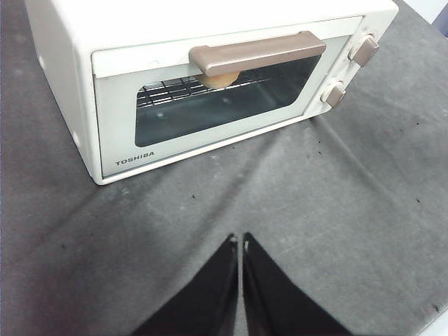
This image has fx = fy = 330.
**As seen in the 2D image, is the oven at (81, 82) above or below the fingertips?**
In the 2D image, the oven at (81, 82) is above the fingertips.

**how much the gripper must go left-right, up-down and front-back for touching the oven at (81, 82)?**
11.5 centimetres left, 4.2 centimetres up and 13.3 centimetres forward in the hand's frame.

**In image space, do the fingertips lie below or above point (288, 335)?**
The fingertips appear above point (288, 335) in the frame.

